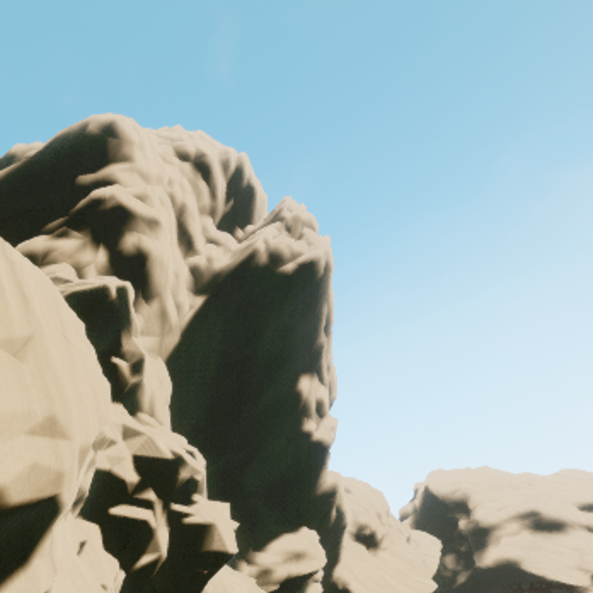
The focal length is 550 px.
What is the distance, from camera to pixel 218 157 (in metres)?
37.5

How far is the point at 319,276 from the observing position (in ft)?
123

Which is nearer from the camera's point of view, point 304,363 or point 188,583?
point 188,583

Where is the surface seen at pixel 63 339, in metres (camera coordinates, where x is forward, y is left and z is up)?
(9.66, 4.38, -0.82)

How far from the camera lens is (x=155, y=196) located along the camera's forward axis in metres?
27.6

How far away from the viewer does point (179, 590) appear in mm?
15468

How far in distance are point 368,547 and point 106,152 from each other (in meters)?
36.5

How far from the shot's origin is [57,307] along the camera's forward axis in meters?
10.3

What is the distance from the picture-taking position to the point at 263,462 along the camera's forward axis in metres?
35.6

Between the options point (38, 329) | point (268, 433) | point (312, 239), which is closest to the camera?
point (38, 329)

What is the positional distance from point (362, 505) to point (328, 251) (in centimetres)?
2351

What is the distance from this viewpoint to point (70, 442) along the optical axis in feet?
25.2

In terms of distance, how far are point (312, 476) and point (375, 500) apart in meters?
13.5

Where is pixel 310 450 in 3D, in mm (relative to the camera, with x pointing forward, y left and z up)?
(38520, -803, -10928)

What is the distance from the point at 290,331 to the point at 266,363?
3.04 m

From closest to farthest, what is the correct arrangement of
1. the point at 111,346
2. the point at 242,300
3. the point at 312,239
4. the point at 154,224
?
the point at 111,346, the point at 154,224, the point at 242,300, the point at 312,239

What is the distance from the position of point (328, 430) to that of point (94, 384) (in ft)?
105

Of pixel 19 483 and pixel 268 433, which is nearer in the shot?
pixel 19 483

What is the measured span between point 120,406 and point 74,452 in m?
11.1

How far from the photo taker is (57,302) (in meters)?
10.5

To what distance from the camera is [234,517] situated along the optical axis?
32246 mm

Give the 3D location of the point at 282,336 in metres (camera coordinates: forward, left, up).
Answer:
(36.10, 1.16, -2.71)

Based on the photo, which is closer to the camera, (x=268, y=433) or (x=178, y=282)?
(x=178, y=282)
